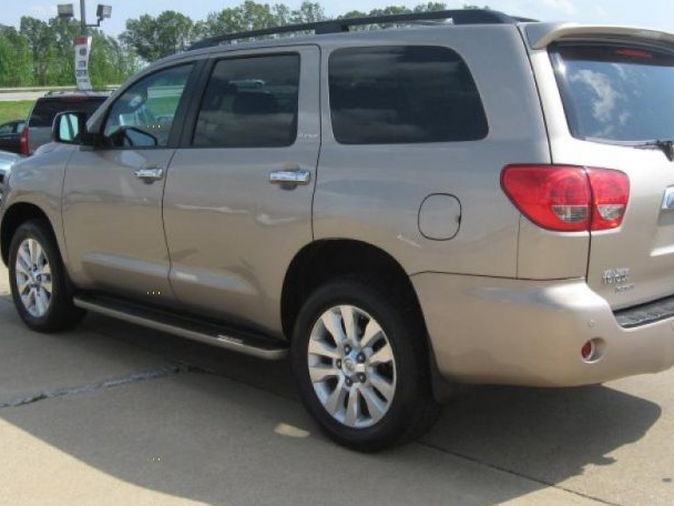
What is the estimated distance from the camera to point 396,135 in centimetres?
393

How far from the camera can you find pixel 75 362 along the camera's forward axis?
559 cm

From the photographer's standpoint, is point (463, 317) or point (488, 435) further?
point (488, 435)

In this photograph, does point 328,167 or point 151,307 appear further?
point 151,307

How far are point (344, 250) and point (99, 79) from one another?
49970 mm

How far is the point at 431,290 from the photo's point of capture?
3679 mm

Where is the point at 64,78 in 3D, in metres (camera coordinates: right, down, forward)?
(-23.95, -15.39, 77.84)

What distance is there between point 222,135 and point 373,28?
3.43ft

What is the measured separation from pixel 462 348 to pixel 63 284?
11.1 ft

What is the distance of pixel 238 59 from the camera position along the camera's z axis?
4836 mm

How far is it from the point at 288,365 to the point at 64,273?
169 centimetres

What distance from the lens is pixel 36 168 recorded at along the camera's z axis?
6.12 meters

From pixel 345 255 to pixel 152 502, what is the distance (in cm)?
140

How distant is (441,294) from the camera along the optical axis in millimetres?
3647

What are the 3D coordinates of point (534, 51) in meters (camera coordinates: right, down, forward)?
(0.83, -0.84, 3.63)

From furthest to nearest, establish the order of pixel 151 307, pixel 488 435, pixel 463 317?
pixel 151 307, pixel 488 435, pixel 463 317

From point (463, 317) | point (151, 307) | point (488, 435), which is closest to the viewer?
point (463, 317)

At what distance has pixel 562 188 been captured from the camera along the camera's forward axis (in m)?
3.40

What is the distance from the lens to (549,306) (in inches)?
133

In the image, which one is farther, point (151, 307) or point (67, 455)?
point (151, 307)

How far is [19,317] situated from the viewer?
6760 mm

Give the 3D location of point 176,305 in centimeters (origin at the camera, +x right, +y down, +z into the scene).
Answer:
(-93, 30, 513)

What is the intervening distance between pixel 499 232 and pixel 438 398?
2.76ft
